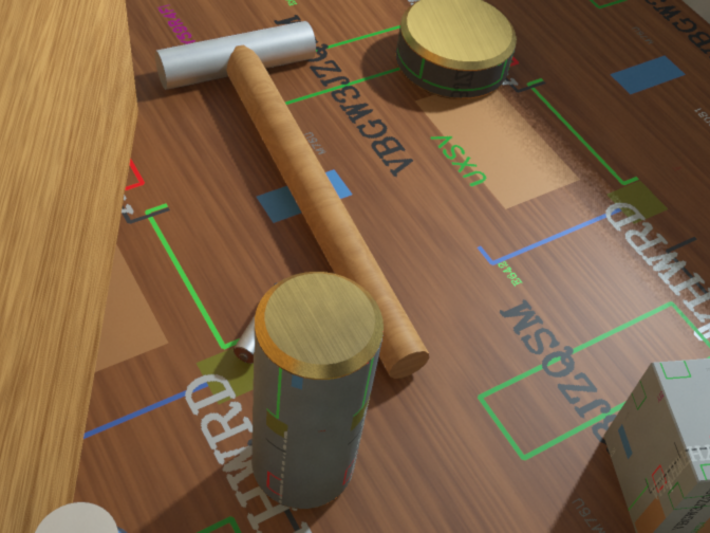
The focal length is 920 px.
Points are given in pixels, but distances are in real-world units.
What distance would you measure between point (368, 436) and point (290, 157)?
7.45 inches

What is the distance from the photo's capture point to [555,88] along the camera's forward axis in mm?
687

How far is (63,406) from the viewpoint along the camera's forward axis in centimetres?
42.8

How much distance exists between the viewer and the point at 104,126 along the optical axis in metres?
0.504

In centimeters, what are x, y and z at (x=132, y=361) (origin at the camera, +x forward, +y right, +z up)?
(50.9, -12.2, -5.2)

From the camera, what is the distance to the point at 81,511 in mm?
340

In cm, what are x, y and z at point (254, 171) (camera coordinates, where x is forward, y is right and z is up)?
(60.5, -6.6, 6.2)

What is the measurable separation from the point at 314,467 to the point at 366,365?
8.0 cm

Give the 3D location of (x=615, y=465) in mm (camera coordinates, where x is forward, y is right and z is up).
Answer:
(494, 140, -107)

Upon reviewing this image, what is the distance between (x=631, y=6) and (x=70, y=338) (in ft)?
1.793

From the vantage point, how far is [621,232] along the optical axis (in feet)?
1.981

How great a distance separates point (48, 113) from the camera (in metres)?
0.378

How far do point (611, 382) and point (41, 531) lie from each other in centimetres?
32.8

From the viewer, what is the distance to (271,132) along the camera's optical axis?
598 millimetres

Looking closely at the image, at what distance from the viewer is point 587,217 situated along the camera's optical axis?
60.9cm

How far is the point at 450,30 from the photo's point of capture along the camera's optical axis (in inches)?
26.00

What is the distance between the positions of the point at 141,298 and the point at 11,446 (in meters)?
0.200
